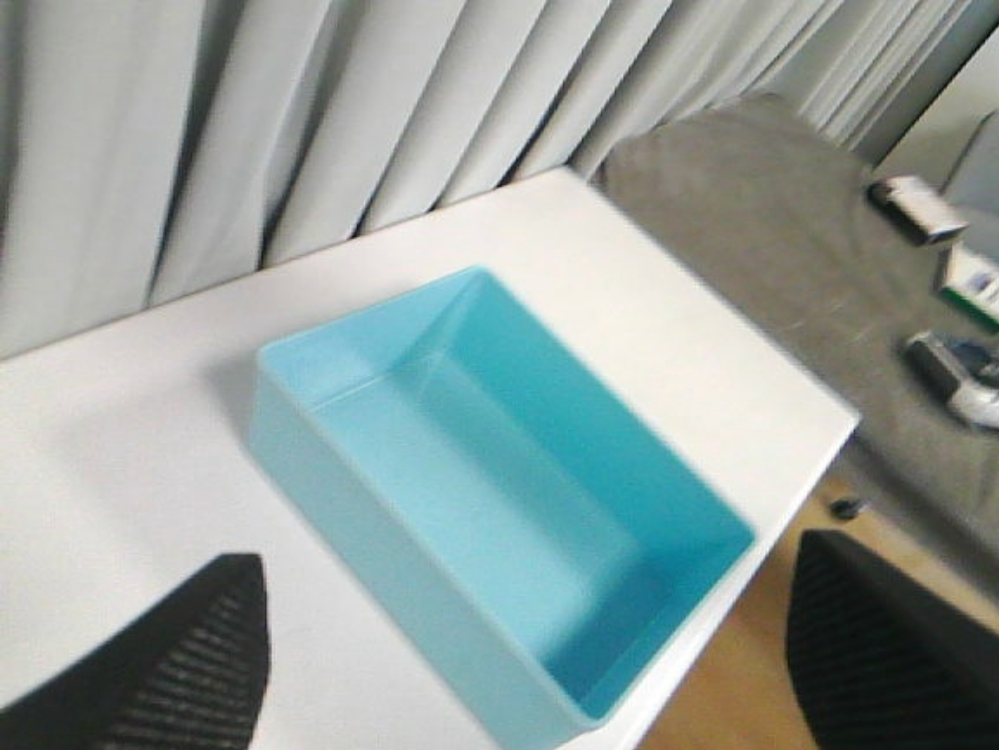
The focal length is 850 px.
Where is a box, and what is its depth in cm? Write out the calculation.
Pixel: (541, 544)
Endpoints: (373, 595), (592, 376)
Size in pixels = √((592 − 373)² + (595 − 376)²) = 310 px
Physical size ≈ 24.3 cm
Depth = focal length × physical size ÷ size in pixels = 850 × 24.3 ÷ 310 = 66.6 cm
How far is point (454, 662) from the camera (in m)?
0.546
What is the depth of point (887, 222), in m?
1.417
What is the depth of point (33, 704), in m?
0.073
